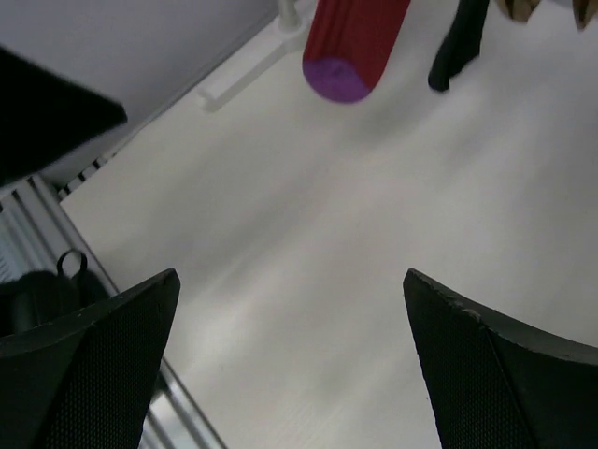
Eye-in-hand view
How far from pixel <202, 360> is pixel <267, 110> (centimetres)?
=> It comes to 34.8 centimetres.
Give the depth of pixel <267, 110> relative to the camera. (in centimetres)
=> Maybe 53.3 centimetres.
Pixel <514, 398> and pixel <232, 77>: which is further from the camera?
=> It would be pixel <232, 77>.
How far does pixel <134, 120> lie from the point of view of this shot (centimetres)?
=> It's about 62.0 centimetres away.
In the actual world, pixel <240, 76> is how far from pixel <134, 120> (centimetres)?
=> roughly 21.3 centimetres
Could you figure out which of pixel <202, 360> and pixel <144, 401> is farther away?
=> Pixel <202, 360> sits farther back.
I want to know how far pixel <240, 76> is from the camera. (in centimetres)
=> I'd estimate 54.3 centimetres.
